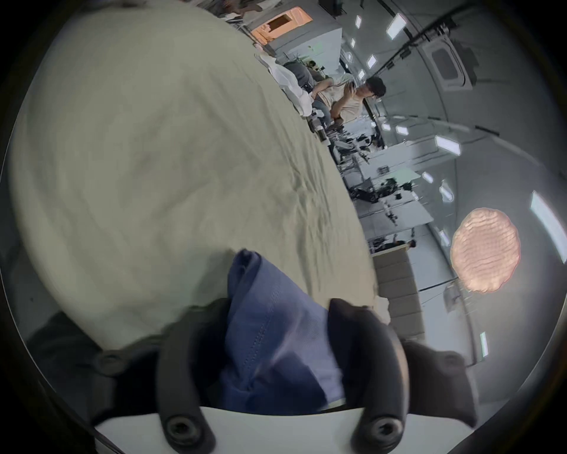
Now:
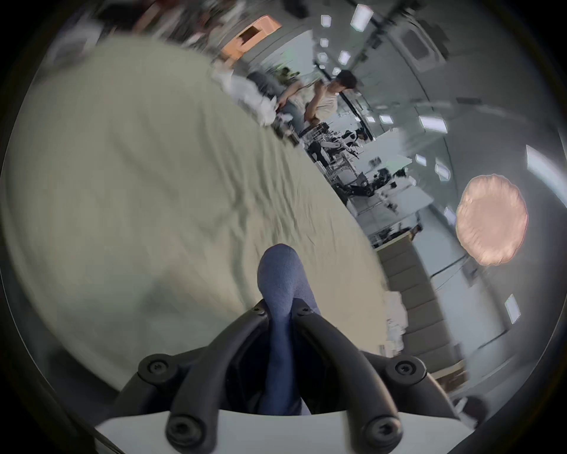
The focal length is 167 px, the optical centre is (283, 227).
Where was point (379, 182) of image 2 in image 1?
[385, 191]
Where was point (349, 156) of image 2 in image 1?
[359, 159]
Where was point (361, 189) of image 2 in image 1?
[366, 194]
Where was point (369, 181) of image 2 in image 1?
[376, 188]
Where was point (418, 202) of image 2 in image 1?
[417, 218]
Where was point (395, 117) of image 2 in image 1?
[411, 130]
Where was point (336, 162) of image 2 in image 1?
[345, 162]
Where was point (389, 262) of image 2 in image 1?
[381, 269]
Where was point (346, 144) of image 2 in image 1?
[360, 148]
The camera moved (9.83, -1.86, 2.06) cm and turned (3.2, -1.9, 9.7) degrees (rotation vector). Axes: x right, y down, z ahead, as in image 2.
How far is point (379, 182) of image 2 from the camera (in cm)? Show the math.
In image 1: (385, 191)
Lens distortion: too large to triangulate
Estimated depth ~ 255.8 cm
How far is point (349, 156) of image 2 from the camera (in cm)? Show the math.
In image 1: (359, 159)
Lens distortion: too large to triangulate
Estimated depth ~ 381.7 cm
